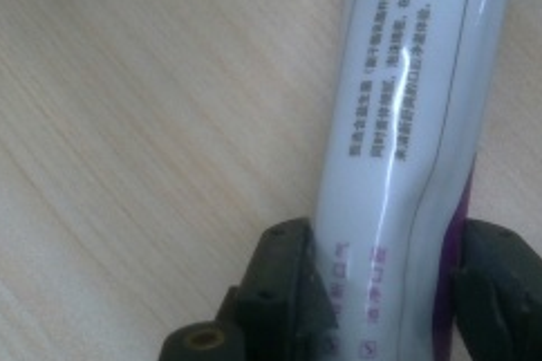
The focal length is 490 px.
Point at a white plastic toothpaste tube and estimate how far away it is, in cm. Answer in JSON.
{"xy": [424, 10], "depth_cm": 7.7}
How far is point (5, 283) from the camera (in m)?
0.117
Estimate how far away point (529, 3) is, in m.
0.124
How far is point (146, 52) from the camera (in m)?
0.121
